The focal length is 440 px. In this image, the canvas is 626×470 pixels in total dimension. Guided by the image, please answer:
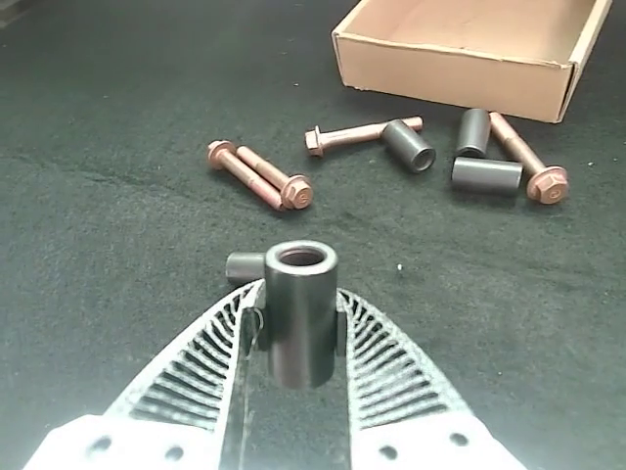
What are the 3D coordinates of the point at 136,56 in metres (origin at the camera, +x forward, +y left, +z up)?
(0.504, 0.197, 0.194)

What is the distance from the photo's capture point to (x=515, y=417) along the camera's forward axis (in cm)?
18.3

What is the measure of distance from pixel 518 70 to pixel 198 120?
0.26 m

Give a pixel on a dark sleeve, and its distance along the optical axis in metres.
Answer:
(301,317), 0.114 metres

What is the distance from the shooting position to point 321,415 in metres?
0.20

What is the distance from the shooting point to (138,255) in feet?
0.99

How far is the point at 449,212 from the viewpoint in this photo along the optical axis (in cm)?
26.0

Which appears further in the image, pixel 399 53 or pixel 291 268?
pixel 399 53

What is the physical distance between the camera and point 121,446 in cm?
7.3

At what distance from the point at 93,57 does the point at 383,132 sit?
1.341 feet

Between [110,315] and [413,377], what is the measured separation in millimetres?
231

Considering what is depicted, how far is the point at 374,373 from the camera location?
0.10 m

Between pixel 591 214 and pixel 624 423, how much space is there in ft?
0.35

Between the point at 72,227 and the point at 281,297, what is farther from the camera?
the point at 72,227

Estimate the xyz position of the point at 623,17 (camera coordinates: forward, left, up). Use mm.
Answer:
(331, -236, 159)

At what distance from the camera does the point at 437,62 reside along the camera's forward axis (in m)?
0.29

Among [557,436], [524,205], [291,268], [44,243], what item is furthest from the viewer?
[44,243]

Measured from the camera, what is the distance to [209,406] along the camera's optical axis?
0.09 meters
